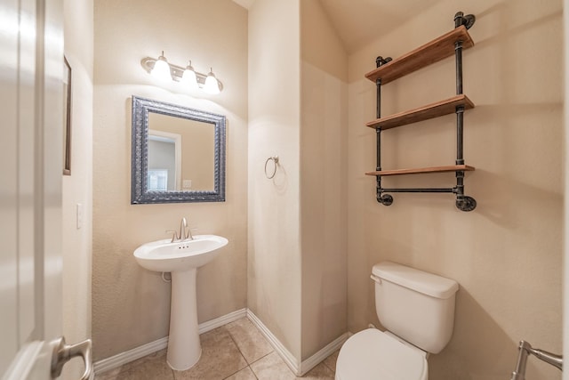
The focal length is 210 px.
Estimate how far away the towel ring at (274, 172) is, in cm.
162.5
